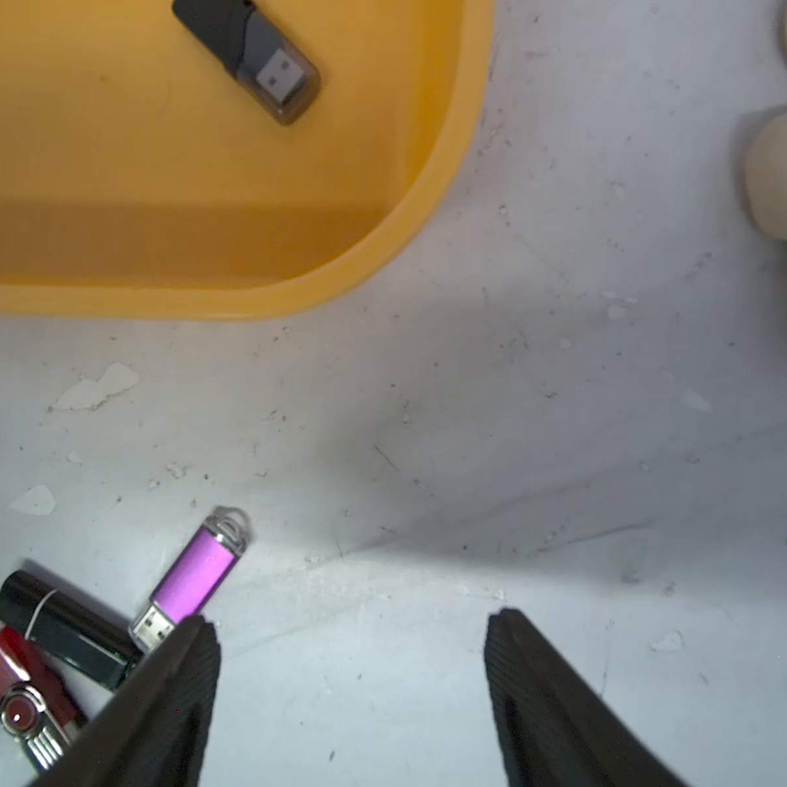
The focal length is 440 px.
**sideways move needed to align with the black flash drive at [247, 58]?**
About 1.3in to the left, I think.

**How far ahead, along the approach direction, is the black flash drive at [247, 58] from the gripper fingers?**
Close to 4.3in.

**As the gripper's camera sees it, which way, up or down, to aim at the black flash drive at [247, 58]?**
Looks like up.

